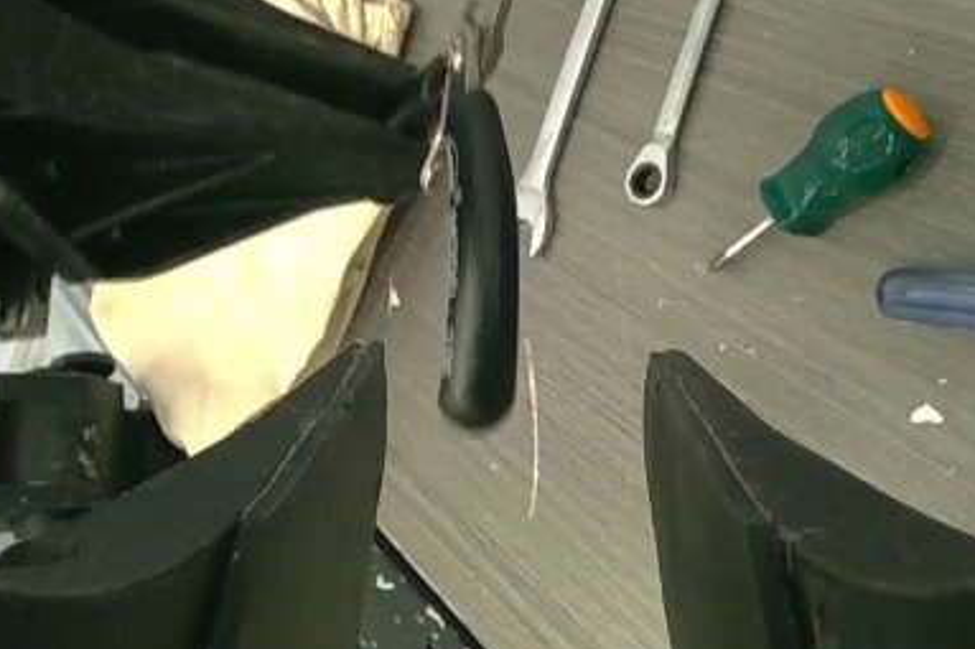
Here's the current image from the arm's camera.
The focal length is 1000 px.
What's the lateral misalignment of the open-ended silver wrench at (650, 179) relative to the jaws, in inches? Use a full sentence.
The side offset from the fingertips to the open-ended silver wrench at (650, 179) works out to 2.2 inches right.
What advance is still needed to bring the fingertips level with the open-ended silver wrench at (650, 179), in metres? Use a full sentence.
The along-axis distance from the fingertips to the open-ended silver wrench at (650, 179) works out to 0.217 metres.
